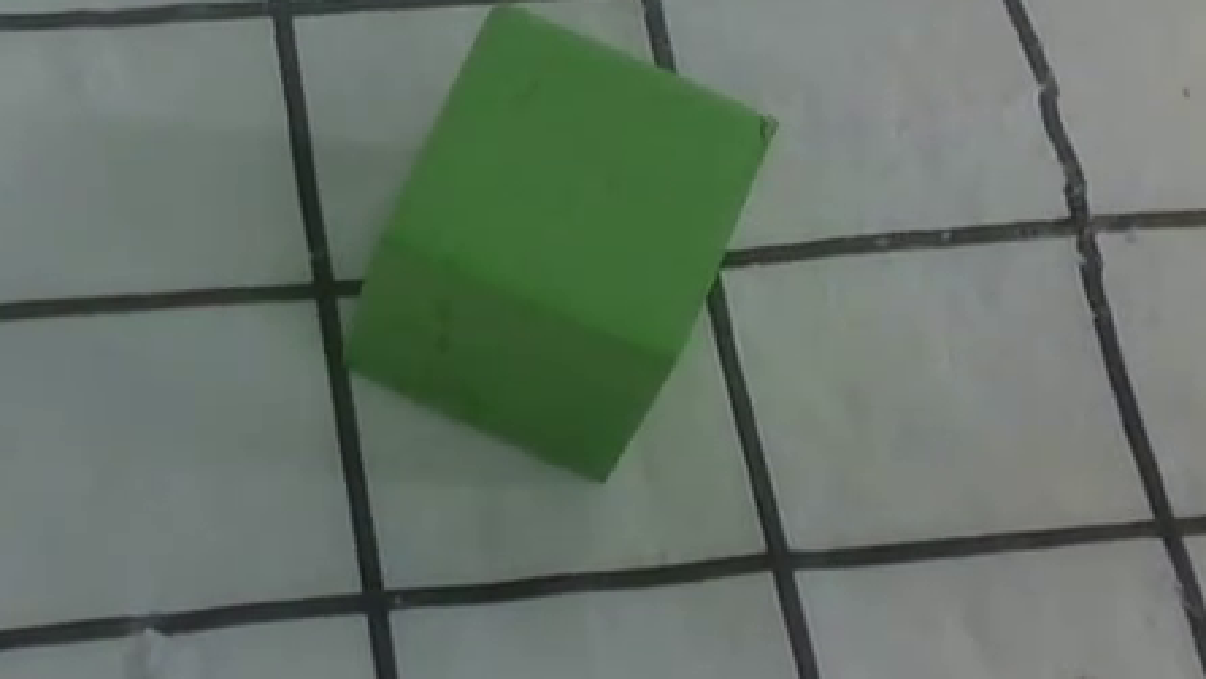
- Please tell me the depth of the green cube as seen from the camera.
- about 26.1 centimetres
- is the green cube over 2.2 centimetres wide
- yes
